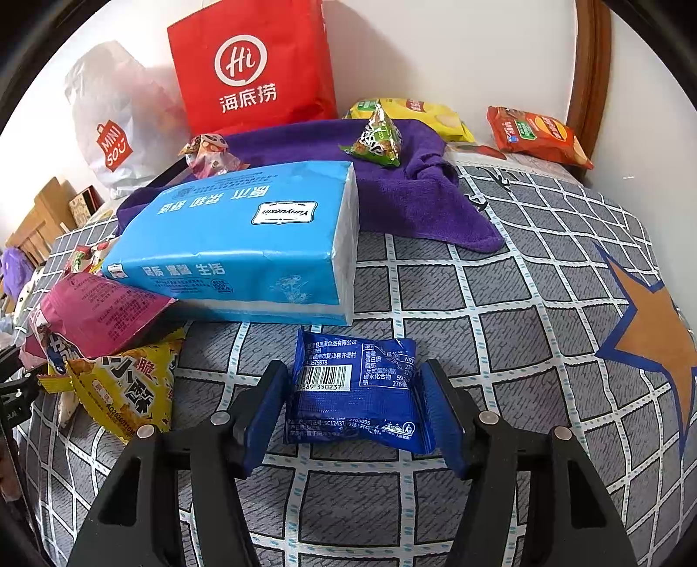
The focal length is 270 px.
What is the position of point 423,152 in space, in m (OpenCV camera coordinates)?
(0.056, -0.117, 0.191)

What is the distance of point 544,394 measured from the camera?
0.100 m

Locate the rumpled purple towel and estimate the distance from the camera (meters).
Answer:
(436, 210), 0.164 meters

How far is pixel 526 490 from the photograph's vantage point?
0.072m

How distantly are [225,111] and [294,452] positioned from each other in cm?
43.2

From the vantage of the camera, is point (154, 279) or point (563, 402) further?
point (154, 279)

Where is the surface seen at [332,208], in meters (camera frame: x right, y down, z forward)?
(-0.009, -0.038, 0.110)

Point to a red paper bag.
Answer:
(253, 66)

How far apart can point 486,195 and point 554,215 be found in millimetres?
75

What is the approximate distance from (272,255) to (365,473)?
9.4 centimetres

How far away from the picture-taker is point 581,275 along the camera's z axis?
0.145 m

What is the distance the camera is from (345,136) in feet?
1.001

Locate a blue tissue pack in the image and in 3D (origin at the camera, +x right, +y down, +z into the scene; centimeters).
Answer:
(244, 244), at (-4.4, -2.1, 10.1)

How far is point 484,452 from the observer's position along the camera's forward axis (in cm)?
5.9

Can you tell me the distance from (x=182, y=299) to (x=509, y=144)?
0.441 metres

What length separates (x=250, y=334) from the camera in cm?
13.8

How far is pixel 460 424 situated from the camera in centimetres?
6.9

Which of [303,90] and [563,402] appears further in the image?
[303,90]

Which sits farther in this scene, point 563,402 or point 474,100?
point 474,100

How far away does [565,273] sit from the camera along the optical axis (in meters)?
0.148

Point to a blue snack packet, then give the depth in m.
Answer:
[357,388], 0.104 m
